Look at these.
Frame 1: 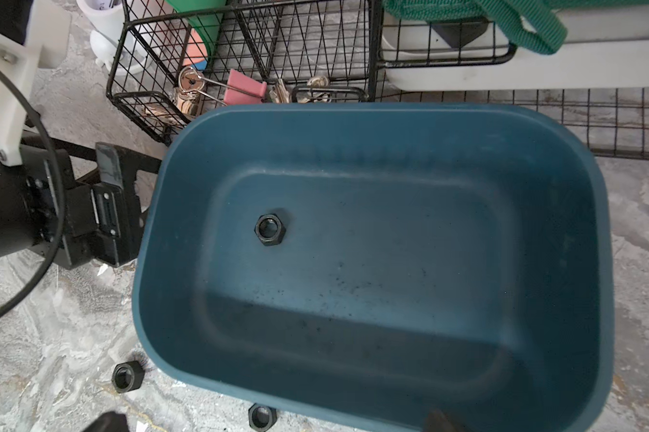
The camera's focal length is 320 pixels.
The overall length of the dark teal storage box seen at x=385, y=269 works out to 25.3 centimeters.
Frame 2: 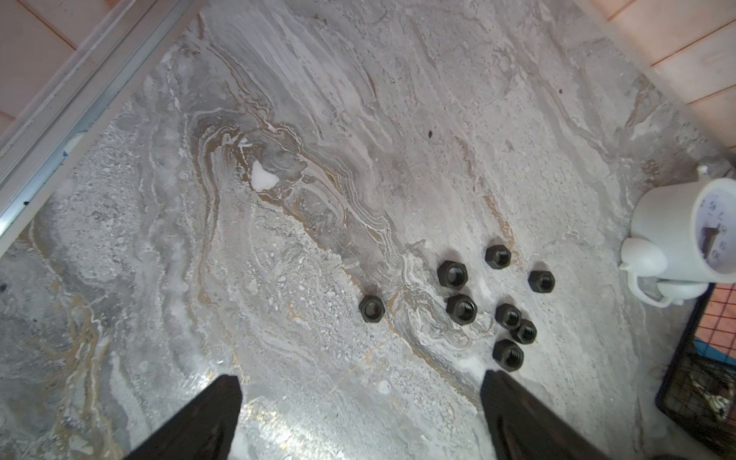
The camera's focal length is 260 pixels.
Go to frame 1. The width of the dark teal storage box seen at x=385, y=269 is 17.0 centimeters.
